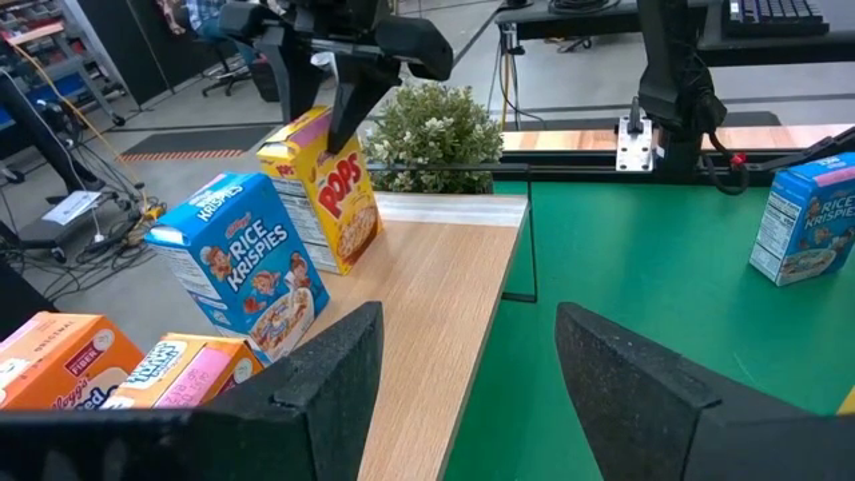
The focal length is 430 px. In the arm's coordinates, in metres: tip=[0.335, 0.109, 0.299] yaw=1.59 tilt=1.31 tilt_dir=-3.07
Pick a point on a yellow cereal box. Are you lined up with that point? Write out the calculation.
Yellow cereal box: pixel (322, 181)
Spot straight below the gripper: below the image
Offset right in the image ≈ -0.110 m
Offset up in the image ≈ 0.226 m
Image right, in the arm's axes = (cos(yaw), sin(yaw)) = (cos(1.59), sin(1.59)) = (-0.019, 1.000)
Image up, in the arm's axes = (-sin(yaw), cos(yaw)) = (-1.000, -0.019)
Move = offset right × image right + offset up × image up = -0.110 × (-0.019, 1.000) + 0.226 × (-1.000, -0.019) = (-0.224, -0.114) m
Goal = tip + move = (0.335, 0.109) + (-0.224, -0.114) = (0.111, -0.005) m
Length of the move = √((-0.224)² + (-0.114)²) = 0.251 m
Lined up (within 0.02 m)? 0.251 ≥ 0.02, so no
